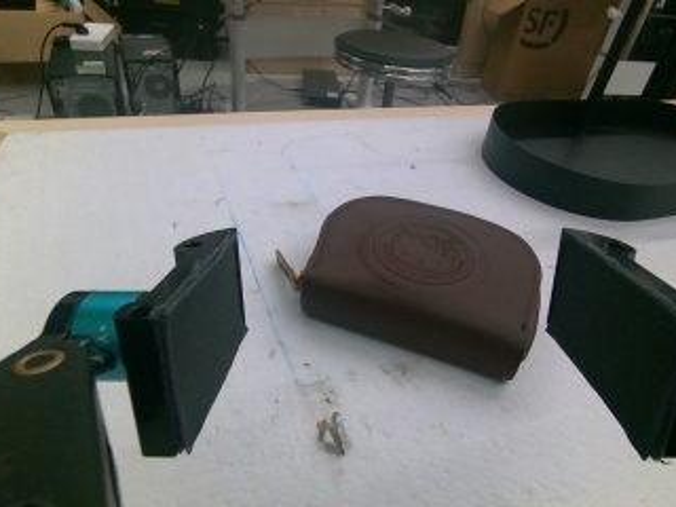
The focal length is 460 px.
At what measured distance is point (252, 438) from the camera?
0.17m

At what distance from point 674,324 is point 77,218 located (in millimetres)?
274

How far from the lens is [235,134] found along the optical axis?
0.36 metres

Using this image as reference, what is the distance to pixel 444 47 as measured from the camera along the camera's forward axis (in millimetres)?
1195

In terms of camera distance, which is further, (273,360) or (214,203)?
(214,203)

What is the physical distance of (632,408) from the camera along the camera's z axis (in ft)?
0.26

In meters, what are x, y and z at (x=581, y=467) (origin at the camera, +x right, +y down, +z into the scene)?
(0.092, 0.081, 0.168)

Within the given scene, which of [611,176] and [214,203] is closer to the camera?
[214,203]

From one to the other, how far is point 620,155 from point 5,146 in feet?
1.63

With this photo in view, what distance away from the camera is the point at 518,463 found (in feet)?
0.55

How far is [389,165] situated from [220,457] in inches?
9.69

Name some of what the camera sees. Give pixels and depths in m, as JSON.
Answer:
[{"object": "brown pouch", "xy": [423, 284], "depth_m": 0.200}]

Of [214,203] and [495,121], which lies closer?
[214,203]

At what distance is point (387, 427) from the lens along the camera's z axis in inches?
6.89

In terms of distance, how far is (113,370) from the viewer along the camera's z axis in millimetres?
76

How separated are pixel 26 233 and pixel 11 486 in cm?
23.9

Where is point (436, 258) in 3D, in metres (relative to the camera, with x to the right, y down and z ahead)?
(0.046, 0.002, 0.213)

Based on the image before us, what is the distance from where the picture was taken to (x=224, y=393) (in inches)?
7.07
